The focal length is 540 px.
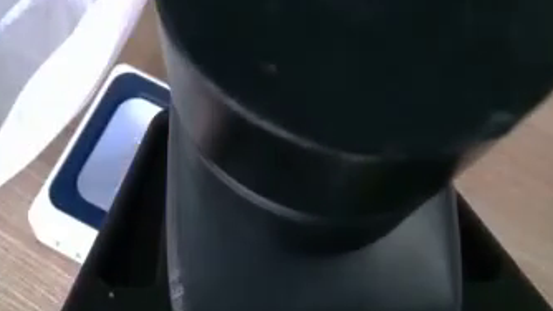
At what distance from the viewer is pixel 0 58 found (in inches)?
14.24

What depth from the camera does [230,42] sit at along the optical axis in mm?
43

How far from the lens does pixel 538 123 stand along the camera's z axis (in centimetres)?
42.8

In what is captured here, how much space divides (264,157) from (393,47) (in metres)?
0.014

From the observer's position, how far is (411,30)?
0.045 m

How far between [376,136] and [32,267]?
12.84 inches

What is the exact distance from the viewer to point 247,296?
0.069 m

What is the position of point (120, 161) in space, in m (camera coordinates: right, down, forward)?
(-0.085, 0.003, 0.283)

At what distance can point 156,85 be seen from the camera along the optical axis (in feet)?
1.019

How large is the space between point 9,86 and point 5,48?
1.13 inches

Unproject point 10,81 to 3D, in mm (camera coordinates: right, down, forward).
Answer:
(-187, -52, 361)

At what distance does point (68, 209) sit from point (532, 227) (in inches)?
12.40

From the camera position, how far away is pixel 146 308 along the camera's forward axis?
3.05 inches

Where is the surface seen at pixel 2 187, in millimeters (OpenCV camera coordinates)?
(-176, 21, 329)

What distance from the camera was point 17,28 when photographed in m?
0.369

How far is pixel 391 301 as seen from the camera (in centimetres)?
7.1

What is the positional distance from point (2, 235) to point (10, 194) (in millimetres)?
27
